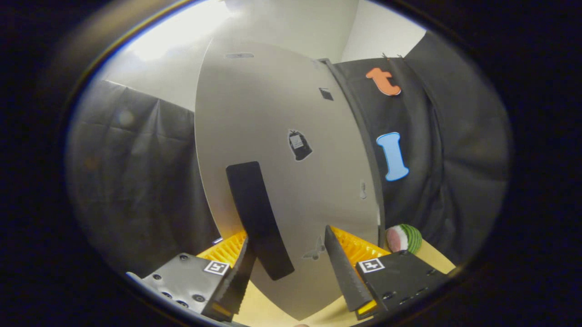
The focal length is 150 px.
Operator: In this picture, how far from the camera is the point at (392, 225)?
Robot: 74.6 cm
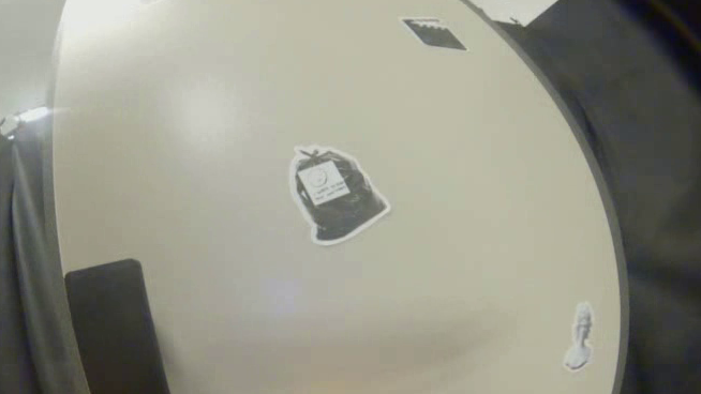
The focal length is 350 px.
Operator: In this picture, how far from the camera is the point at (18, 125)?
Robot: 67.0 cm
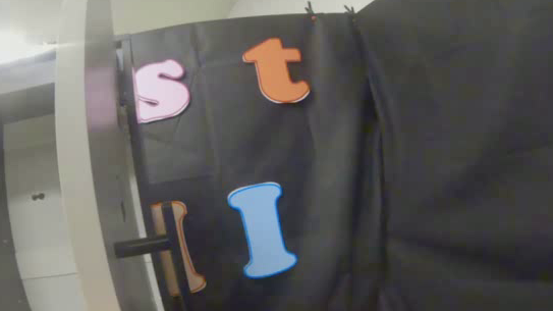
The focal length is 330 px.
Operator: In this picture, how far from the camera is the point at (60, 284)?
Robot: 56.7 cm
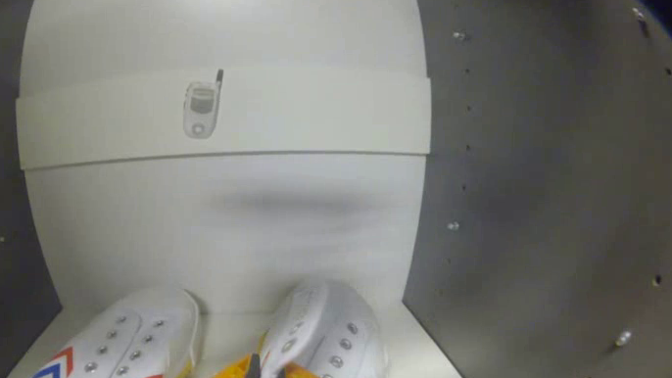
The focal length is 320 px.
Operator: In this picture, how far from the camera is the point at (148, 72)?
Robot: 18.1 cm
